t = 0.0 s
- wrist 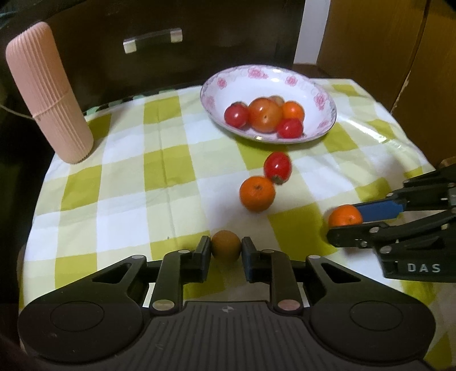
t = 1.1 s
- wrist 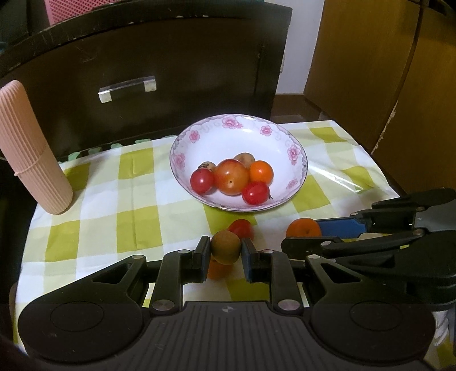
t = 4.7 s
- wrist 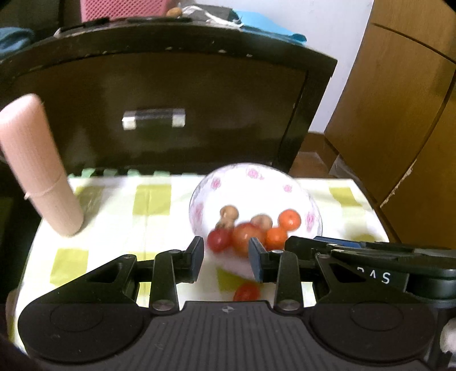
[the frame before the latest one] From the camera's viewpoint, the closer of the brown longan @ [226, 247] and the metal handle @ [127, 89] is the brown longan.
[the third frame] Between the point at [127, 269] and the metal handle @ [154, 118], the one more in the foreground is the point at [127, 269].
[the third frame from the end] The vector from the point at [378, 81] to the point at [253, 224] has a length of 30.6 inches.
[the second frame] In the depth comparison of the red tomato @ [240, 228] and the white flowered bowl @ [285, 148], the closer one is the red tomato.
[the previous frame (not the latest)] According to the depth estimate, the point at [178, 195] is 10.8 inches from the camera.
